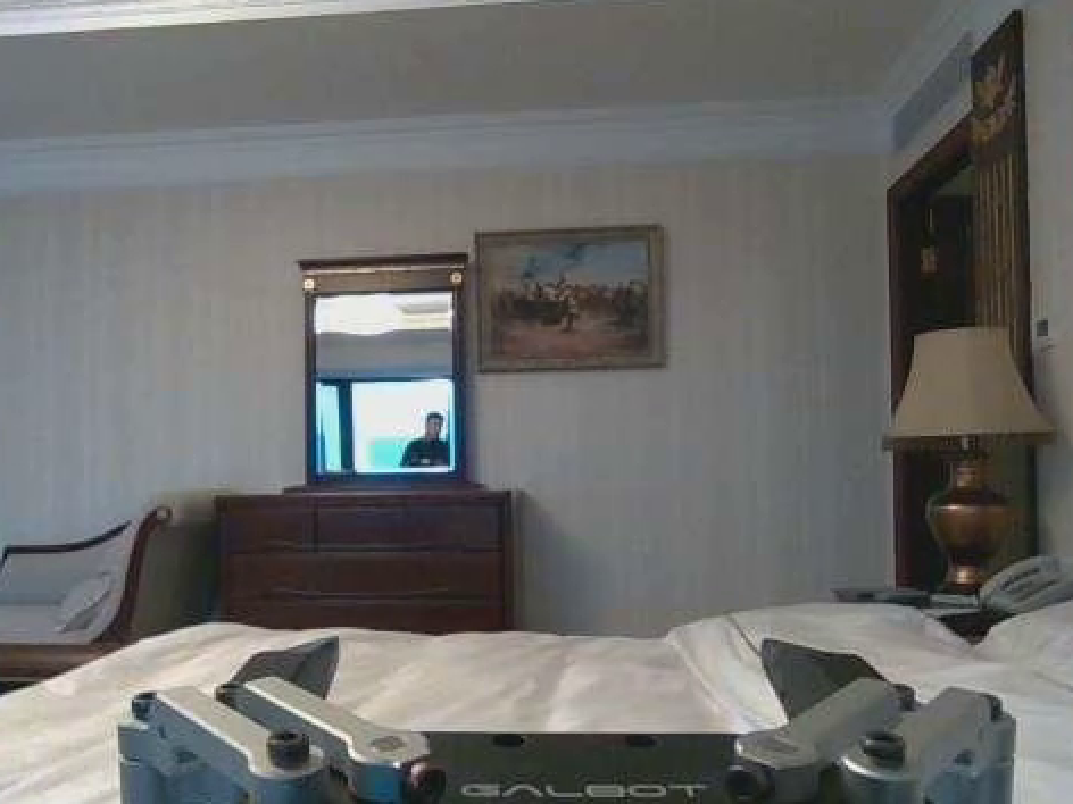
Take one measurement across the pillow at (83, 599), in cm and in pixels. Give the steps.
True span ≈ 23.1 cm
Edges: (65, 631), (98, 574)
Apparent span = √((98 - 65)² + (631 - 574)²) = 66 px
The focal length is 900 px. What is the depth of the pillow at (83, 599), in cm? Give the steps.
Distance from the camera = focal length × true span / apparent span = 900 × 23.1 / 66 = 315.0 cm
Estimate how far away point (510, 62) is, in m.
3.23
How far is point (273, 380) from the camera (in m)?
3.80
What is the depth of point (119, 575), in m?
3.16
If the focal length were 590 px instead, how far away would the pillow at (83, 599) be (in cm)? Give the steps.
Distance from the camera = focal length × true span / apparent span = 590 × 23.1 / 66 = 206.5 cm
